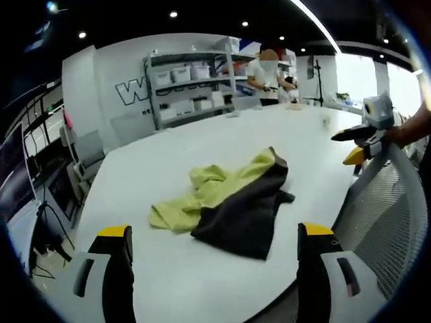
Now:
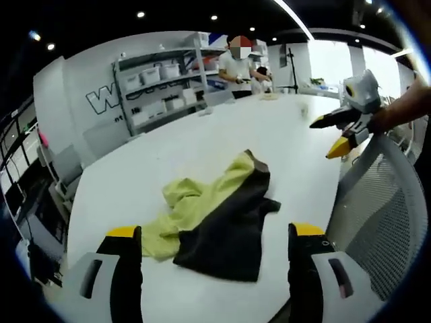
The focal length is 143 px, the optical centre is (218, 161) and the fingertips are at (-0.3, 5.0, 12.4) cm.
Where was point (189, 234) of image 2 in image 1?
[210, 211]
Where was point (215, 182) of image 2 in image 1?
[239, 171]
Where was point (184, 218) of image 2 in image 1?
[205, 198]
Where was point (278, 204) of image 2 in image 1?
[292, 196]
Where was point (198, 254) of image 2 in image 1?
[214, 229]
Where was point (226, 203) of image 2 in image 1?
[246, 188]
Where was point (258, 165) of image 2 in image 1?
[278, 160]
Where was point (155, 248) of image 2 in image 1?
[176, 221]
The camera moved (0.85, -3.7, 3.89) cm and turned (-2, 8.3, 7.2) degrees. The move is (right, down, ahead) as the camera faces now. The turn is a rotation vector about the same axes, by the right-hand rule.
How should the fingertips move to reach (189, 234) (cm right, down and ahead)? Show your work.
Same point in image 1: (210, 211)
Lens distortion: too large to triangulate
Depth ≈ 21.7 cm
Right of the camera ≈ -4.8 cm
Down from the camera ≈ 12.5 cm
From the fingertips = (right, down, depth) − fingertips = (-4.8, 12.5, 21.7) − (-0.3, 5.0, 12.4) = (-4.5, 7.5, 9.3) cm
If I closed now, would that point be between the fingertips? no
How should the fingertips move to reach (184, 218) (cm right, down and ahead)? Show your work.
Same point in image 1: (205, 198)
Lens distortion: too large to triangulate
Depth ≈ 25.3 cm
Right of the camera ≈ -6.5 cm
Down from the camera ≈ 10.9 cm
From the fingertips = (right, down, depth) − fingertips = (-6.5, 10.9, 25.3) − (-0.3, 5.0, 12.4) = (-6.2, 5.9, 12.9) cm
If I closed now, would that point be between the fingertips? no
